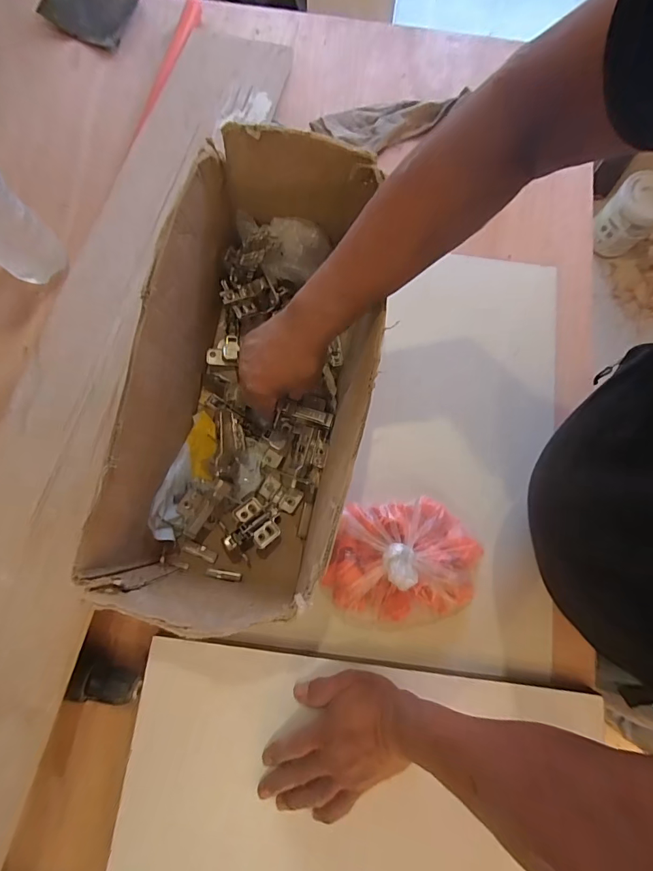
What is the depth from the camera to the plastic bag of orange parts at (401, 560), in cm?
46.5
